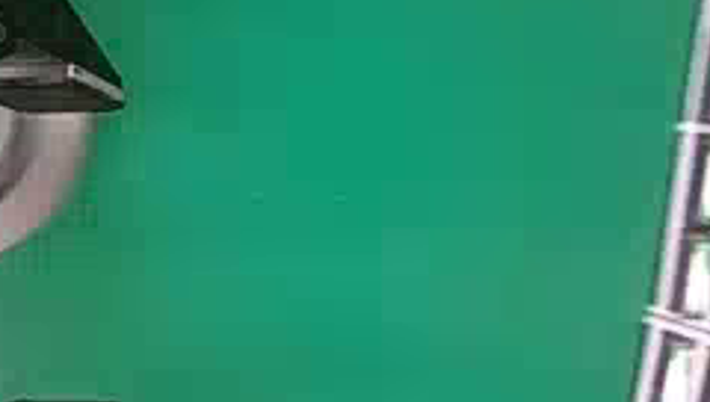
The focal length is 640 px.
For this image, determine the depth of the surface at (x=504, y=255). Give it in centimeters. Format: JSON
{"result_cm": 46.0}
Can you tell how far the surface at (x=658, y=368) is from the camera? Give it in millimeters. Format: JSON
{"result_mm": 533}
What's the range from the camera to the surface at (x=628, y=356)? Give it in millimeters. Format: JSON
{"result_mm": 543}
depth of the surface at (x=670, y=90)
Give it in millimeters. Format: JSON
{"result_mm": 506}
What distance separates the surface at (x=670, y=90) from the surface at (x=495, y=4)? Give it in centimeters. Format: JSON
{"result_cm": 19.7}
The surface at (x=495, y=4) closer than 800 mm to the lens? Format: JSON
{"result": true}
